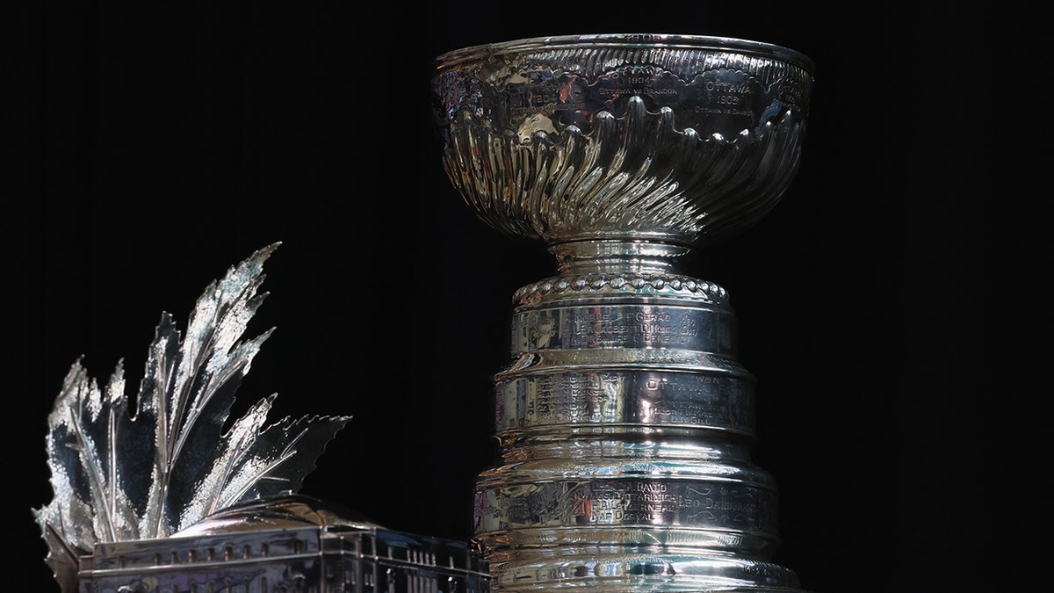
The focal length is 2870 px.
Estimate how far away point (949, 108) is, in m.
2.486
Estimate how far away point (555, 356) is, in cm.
222.0
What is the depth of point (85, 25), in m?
2.869
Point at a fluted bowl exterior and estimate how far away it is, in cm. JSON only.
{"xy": [622, 135], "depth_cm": 219.3}
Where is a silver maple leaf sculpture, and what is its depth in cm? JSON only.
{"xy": [172, 433], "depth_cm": 207.2}
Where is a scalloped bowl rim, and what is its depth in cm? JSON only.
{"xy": [625, 42], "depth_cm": 219.6}
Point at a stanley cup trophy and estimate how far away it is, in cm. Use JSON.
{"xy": [626, 300], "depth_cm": 221.8}
